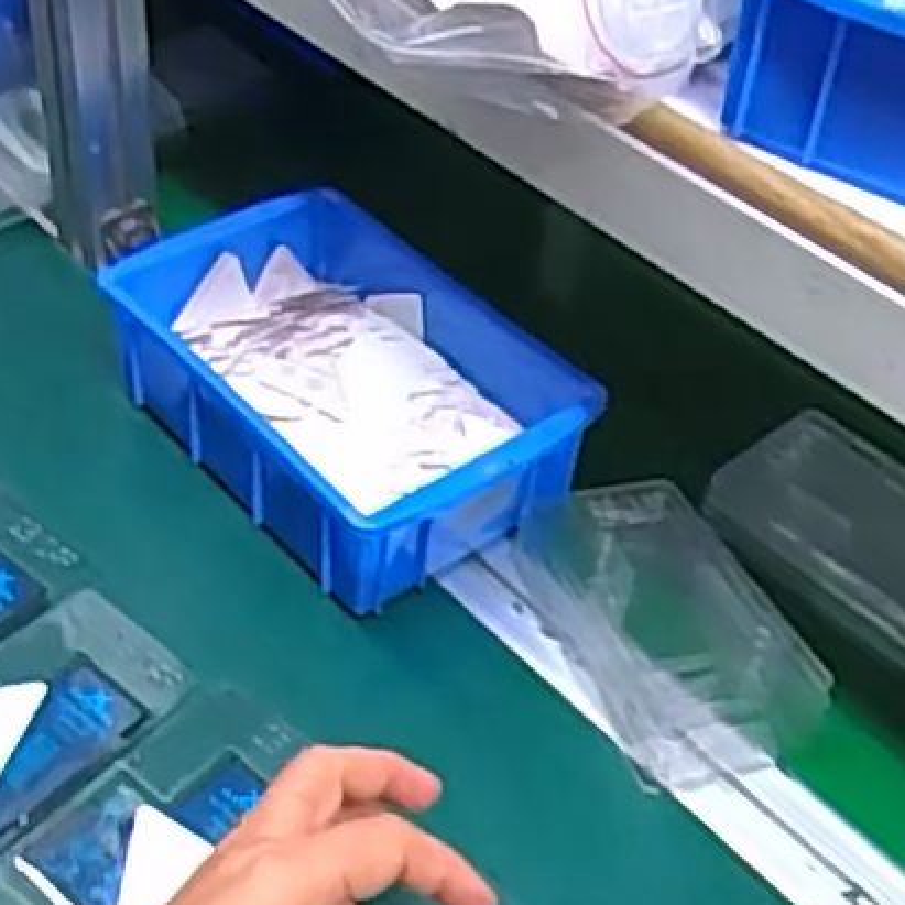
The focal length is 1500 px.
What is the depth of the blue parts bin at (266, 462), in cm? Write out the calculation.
Edge pixels: (190, 227), (506, 534)
Actual size: about 19.6 cm
Apparent size = sqrt((506 - 190)^2 + (534 - 227)^2) = 441 px
Distance = focal length * actual size / apparent size = 1500 * 19.6 / 441 = 66.7 cm
